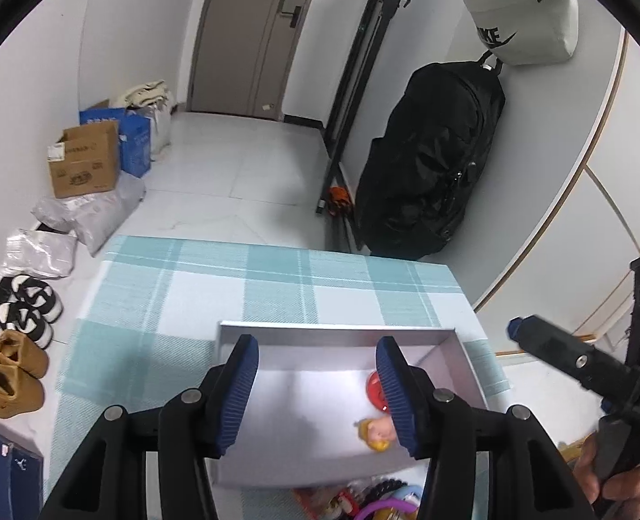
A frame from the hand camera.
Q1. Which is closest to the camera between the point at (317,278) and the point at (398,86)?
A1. point at (317,278)

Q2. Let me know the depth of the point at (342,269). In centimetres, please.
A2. 32.0

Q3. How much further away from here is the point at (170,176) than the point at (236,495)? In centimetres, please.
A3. 102.7

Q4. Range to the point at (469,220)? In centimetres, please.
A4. 50.1

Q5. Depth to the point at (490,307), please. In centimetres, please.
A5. 48.4

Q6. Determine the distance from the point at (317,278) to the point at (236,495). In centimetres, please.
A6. 22.4

